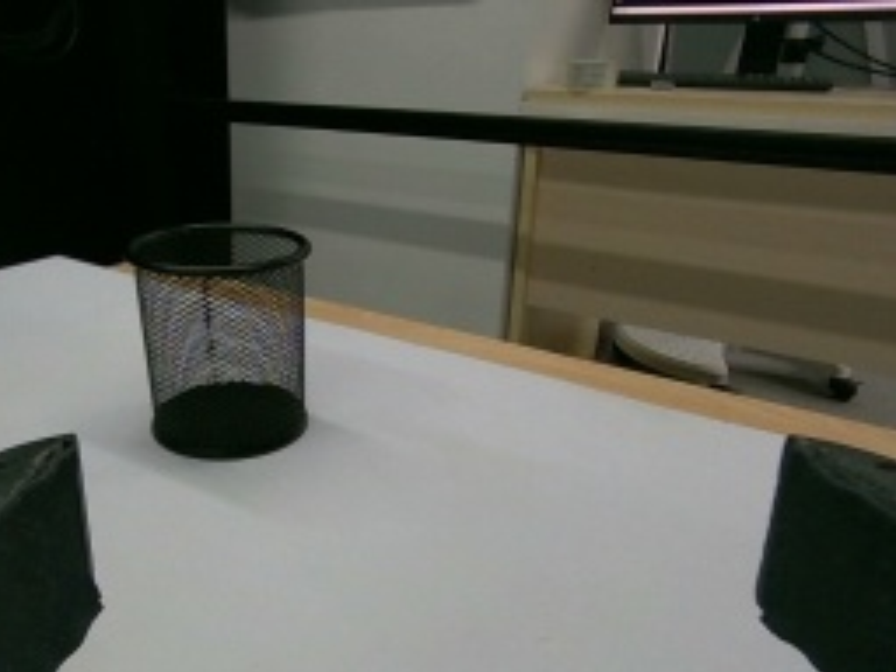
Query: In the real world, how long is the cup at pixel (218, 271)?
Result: 0.123 m
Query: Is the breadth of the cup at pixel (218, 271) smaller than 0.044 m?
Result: No
